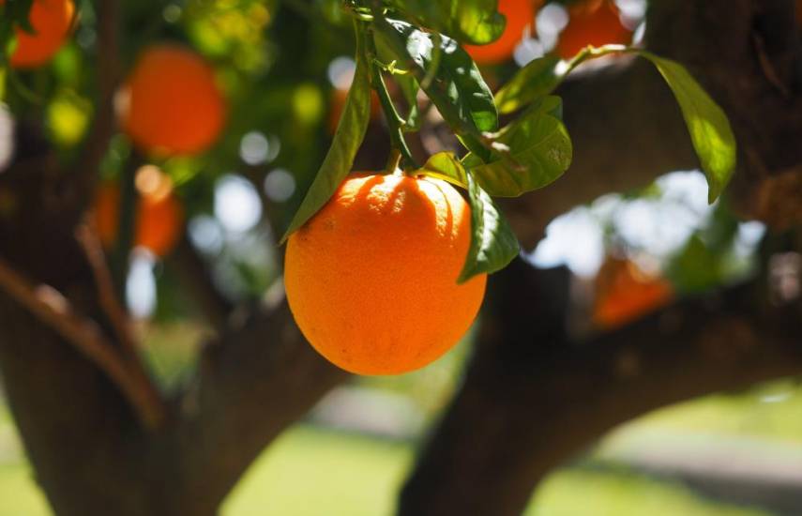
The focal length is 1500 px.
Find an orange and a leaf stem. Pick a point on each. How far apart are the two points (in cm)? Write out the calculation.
Orange: pixel (384, 274), depth ≈ 52.6 cm
Leaf stem: pixel (390, 112), depth ≈ 54.1 cm
Gap across the image ≈ 5.8 cm
Depth gap = 54.1 - 52.6 = 1.5 cm
Distance = √(gap across the image² + depth gap²) = √(5.8² + 1.5²) = 6.0 cm
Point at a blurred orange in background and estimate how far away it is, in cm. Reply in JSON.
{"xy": [172, 102], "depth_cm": 103.7}
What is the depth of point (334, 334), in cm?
53.4
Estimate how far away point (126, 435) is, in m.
0.981
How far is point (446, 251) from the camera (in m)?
0.528
